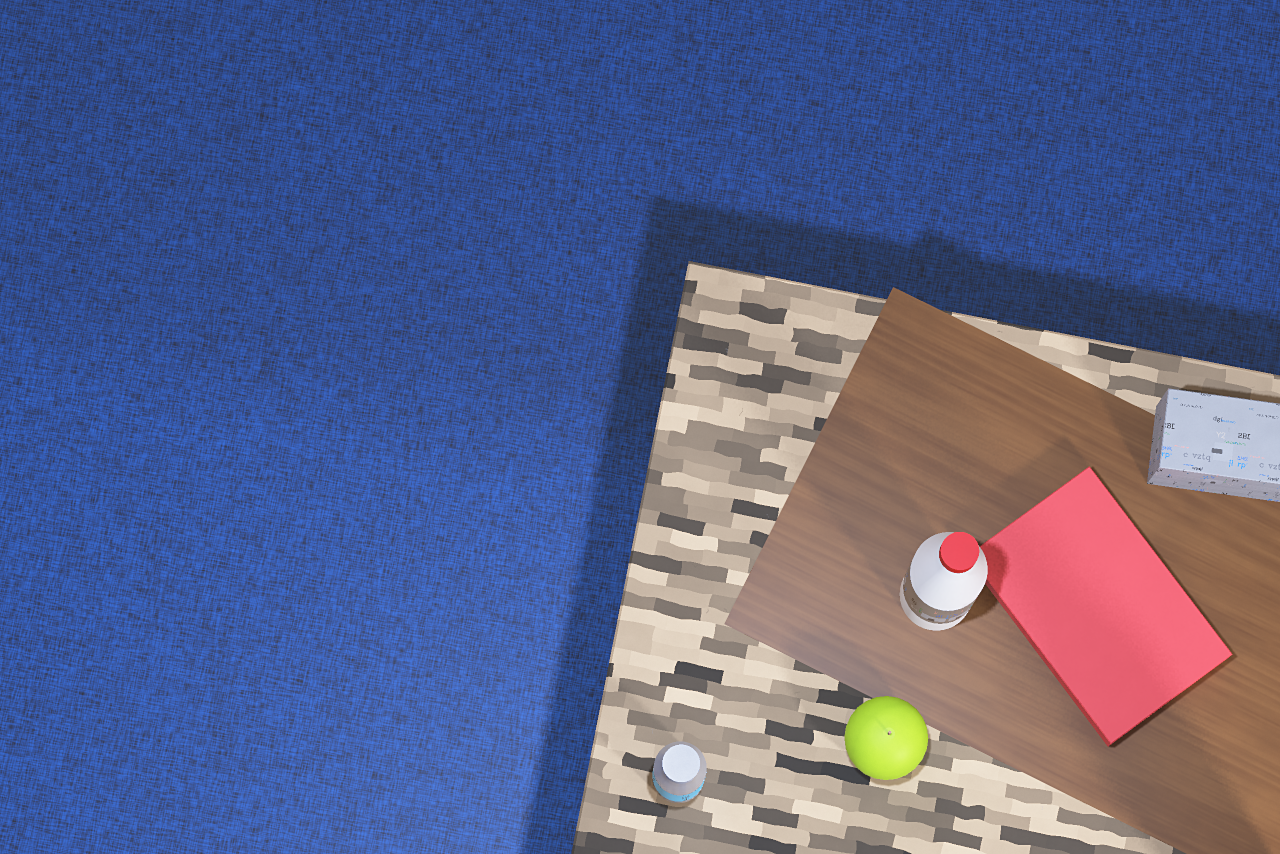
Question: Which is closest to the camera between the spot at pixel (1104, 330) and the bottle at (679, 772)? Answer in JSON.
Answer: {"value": "bottle at (679, 772)"}

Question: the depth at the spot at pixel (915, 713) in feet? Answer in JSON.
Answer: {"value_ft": 11.6}

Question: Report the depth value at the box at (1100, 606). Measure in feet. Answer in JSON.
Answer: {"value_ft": 11.8}

